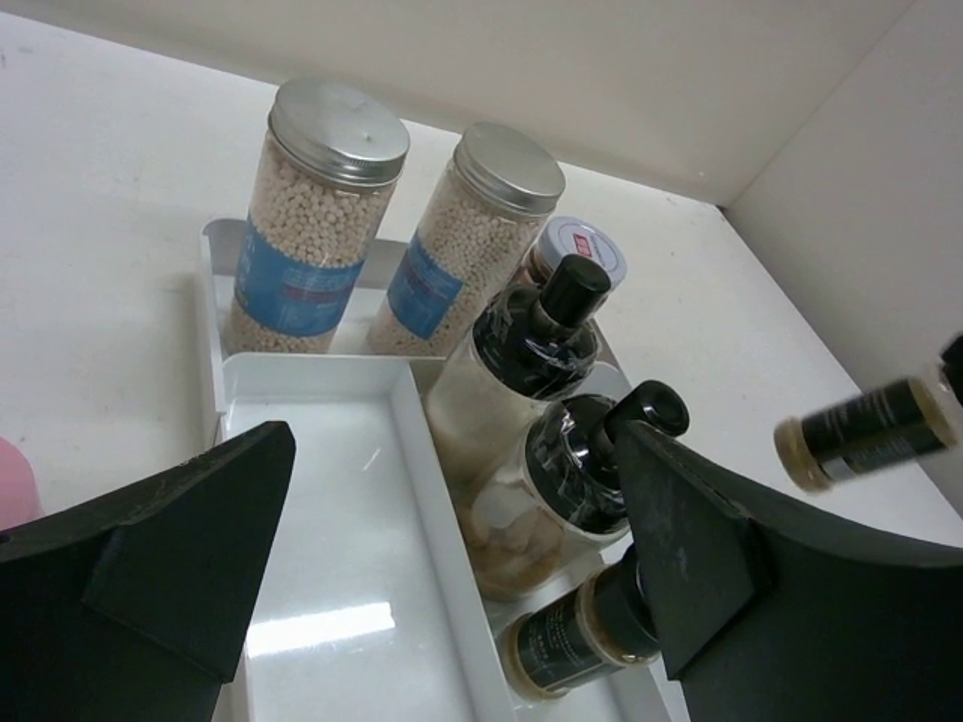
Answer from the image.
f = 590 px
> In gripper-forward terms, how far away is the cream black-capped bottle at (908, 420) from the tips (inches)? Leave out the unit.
2.4
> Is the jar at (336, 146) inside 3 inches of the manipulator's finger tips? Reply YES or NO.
NO
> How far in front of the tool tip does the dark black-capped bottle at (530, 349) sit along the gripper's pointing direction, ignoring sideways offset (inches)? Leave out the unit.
3.6
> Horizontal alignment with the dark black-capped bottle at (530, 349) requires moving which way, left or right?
right
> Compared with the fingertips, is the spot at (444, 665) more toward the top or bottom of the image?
bottom
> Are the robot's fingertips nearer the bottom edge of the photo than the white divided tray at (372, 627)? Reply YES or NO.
NO
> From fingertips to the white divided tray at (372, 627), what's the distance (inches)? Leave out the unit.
6.4
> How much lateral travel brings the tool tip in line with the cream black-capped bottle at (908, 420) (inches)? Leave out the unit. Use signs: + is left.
-7.7
